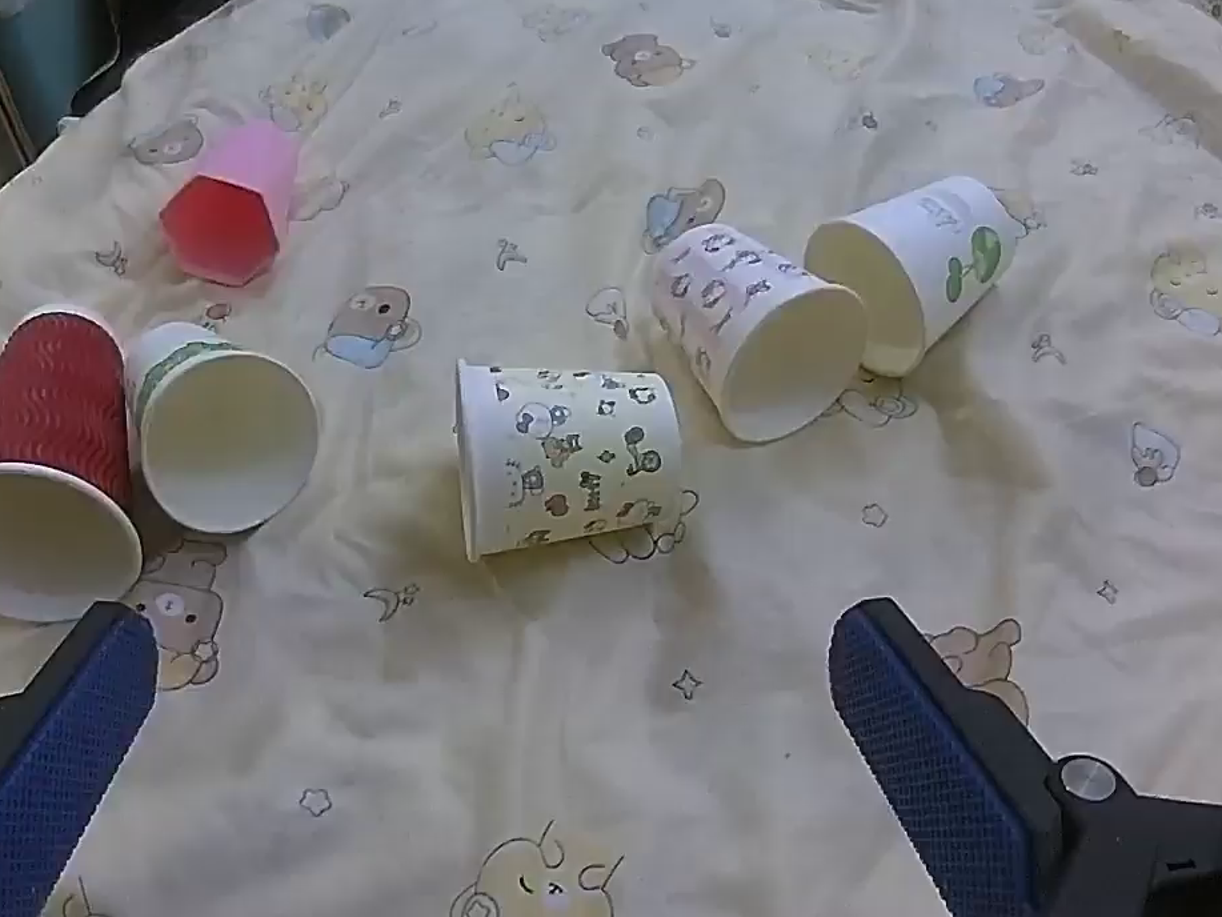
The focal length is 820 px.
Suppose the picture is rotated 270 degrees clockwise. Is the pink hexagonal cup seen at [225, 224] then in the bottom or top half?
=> Bottom.
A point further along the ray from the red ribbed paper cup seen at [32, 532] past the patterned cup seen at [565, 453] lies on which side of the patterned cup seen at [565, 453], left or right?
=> Right.
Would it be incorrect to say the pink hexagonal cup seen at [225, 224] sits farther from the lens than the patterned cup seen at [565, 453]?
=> No.
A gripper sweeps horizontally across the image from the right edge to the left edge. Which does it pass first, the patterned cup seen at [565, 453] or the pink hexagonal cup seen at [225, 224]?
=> The patterned cup.
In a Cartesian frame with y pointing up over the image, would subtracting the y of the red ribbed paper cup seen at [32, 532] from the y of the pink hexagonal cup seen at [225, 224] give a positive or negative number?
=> Positive.
